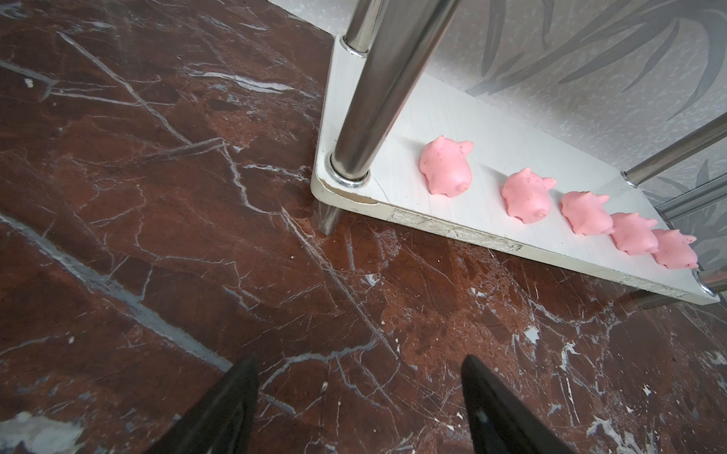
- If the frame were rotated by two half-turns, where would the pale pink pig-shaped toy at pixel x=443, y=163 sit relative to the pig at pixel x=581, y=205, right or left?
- left
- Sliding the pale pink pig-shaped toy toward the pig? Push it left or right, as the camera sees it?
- right
